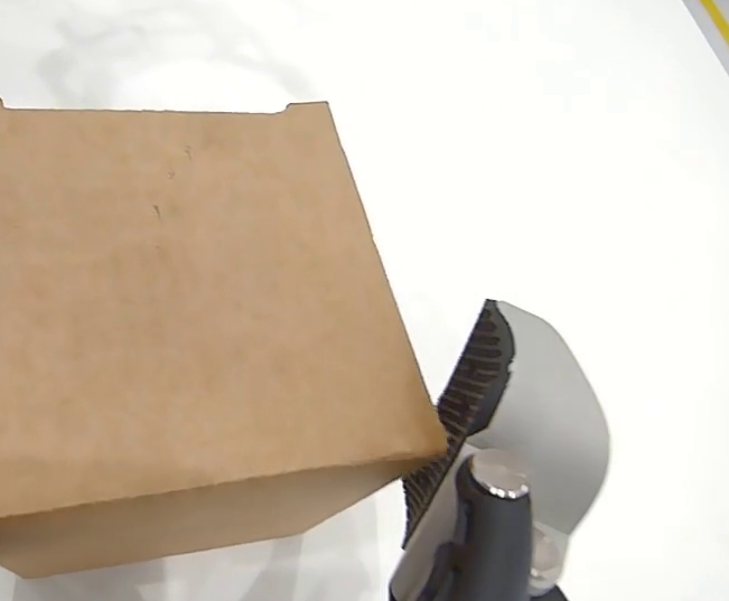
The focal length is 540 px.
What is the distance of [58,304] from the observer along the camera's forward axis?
7.9 cm

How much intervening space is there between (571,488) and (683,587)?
15.8cm

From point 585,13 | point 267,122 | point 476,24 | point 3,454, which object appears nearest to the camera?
point 3,454

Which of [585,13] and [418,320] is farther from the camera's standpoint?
[585,13]

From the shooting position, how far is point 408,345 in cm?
9.9

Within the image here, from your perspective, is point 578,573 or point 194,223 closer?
point 194,223

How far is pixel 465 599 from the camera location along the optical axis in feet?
0.227

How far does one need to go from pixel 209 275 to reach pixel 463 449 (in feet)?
0.166

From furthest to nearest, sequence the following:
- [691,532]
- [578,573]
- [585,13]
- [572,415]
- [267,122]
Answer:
1. [585,13]
2. [691,532]
3. [578,573]
4. [267,122]
5. [572,415]

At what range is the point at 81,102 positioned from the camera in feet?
0.708

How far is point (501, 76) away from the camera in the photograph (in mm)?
348

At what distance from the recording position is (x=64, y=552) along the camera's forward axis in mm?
93

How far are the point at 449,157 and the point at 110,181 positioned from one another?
0.217 metres

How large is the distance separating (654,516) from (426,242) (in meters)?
0.135

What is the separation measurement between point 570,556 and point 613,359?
0.299ft

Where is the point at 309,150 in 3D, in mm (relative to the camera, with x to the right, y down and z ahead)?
(-13, -32, 116)

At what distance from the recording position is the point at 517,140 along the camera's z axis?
0.318 metres

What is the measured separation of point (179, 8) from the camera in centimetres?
27.6

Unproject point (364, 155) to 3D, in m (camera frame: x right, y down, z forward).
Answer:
(-0.003, -0.069, 0.266)

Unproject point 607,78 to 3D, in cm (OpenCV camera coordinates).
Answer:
(15.3, -14.3, 39.3)

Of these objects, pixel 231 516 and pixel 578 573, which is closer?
pixel 231 516

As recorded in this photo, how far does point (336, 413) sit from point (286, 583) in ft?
0.297

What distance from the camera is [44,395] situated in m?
0.071
